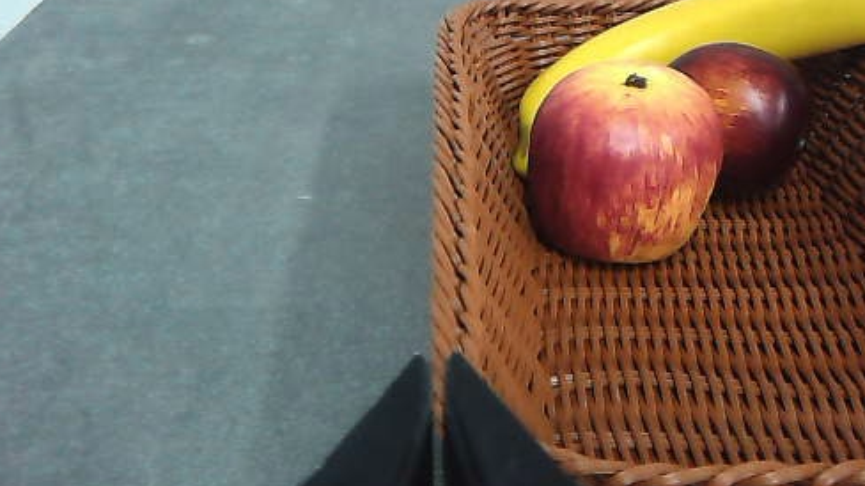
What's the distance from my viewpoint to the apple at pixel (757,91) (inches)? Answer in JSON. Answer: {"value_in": 12.7}
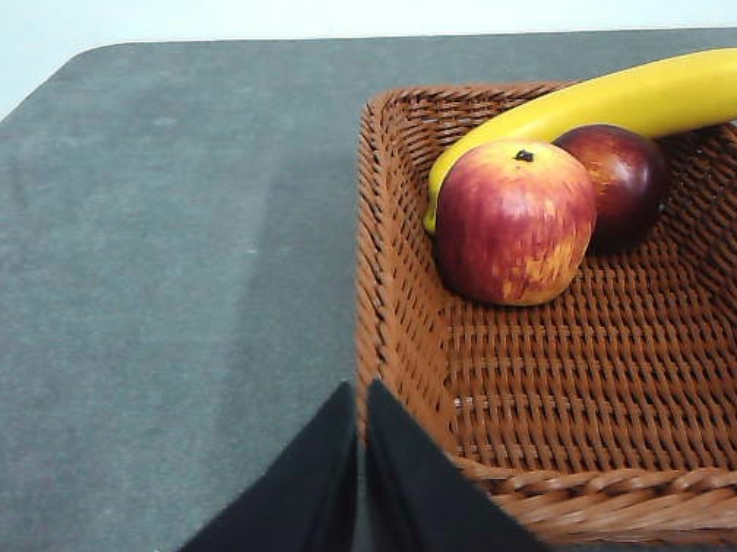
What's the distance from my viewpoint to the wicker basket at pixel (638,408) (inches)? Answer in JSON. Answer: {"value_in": 10.3}
